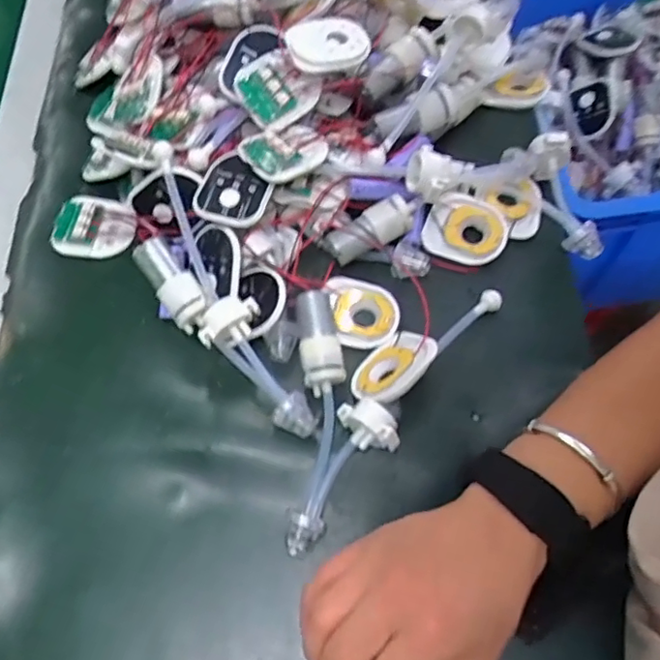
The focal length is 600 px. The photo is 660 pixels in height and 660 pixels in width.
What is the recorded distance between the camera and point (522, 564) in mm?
272

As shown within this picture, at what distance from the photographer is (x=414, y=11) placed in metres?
0.503

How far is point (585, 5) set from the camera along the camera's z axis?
0.857m

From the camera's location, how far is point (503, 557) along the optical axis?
274mm

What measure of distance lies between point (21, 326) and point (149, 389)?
10.2 centimetres

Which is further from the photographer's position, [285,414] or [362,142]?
[362,142]

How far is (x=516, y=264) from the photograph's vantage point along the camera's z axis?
0.426m

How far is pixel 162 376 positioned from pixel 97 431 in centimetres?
5.3

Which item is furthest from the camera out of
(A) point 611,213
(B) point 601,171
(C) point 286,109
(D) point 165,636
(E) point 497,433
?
(B) point 601,171

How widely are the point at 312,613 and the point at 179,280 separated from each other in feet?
0.711

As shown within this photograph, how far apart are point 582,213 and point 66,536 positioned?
459 mm

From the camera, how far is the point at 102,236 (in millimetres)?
440

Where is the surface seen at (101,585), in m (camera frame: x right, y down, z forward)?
(-0.132, 0.148, 0.344)

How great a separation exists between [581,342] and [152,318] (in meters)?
0.292

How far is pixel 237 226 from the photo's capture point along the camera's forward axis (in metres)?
0.394

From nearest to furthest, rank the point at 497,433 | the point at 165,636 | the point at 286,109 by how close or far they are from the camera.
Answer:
the point at 165,636 < the point at 497,433 < the point at 286,109

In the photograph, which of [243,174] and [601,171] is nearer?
[243,174]

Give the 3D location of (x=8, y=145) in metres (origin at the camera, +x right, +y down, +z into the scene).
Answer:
(-0.258, -0.148, 0.478)

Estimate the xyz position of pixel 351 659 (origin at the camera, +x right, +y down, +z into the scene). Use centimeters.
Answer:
(0.9, 14.3, 25.9)

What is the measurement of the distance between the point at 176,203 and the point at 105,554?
0.738 ft

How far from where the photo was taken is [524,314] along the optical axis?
1.323 ft

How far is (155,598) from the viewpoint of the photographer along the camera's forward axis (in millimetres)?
344

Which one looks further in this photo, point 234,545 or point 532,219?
point 532,219
